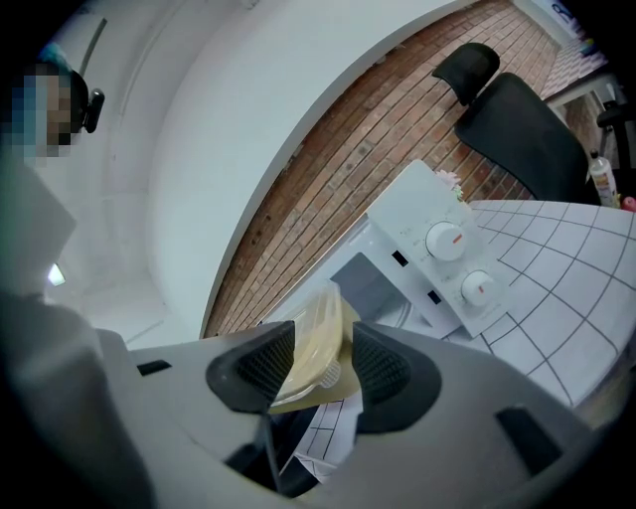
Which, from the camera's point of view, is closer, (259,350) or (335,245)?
(259,350)

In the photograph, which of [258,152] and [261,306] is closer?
[258,152]

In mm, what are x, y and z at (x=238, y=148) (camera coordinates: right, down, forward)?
(-365, -452, 541)

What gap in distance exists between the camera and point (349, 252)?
0.202m

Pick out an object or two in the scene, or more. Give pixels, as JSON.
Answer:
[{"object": "container", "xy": [320, 337]}]

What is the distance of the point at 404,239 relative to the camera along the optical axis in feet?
0.473

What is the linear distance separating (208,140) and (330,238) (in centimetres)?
84.7

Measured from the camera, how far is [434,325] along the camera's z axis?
18.7 centimetres

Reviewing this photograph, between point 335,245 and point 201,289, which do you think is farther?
point 201,289

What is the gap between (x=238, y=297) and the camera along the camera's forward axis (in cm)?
108.1

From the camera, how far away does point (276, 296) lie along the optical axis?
913mm

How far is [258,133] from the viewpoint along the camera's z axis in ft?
1.635

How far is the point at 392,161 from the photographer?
1.657ft

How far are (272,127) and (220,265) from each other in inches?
31.74

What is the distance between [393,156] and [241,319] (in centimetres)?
154.5

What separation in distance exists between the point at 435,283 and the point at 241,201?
731mm

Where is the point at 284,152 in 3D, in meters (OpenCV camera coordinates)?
(-0.150, -0.402, 0.543)

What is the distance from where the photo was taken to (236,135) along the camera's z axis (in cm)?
52.7
